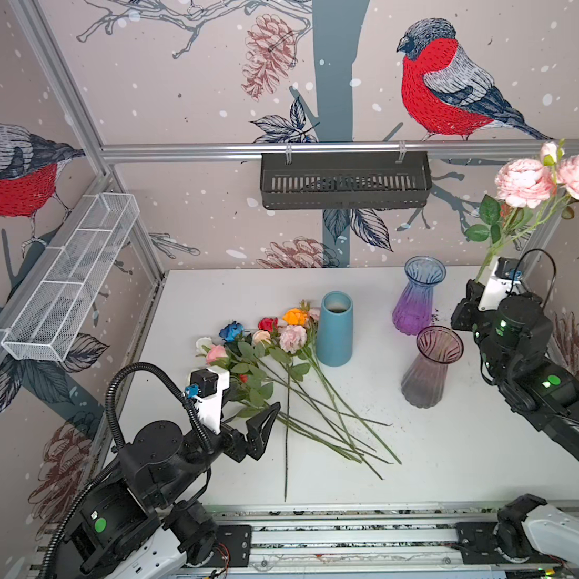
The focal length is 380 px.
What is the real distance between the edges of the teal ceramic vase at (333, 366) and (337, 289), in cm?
23.0
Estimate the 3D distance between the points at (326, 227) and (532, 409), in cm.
81.5
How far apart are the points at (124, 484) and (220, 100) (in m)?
0.822
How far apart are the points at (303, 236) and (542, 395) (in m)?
0.857
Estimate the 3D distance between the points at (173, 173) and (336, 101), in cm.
46.9
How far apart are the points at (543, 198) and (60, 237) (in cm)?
91.8
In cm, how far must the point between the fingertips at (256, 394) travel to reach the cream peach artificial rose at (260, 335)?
39.7
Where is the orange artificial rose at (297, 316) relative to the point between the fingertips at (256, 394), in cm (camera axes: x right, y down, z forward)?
4.4, -11.7, 42.3
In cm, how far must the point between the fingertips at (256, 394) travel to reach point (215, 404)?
11.2
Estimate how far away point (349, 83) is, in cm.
88.7
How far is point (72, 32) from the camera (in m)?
0.794
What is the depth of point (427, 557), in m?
0.733
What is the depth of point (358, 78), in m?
0.875
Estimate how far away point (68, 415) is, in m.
0.861
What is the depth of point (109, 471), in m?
0.495
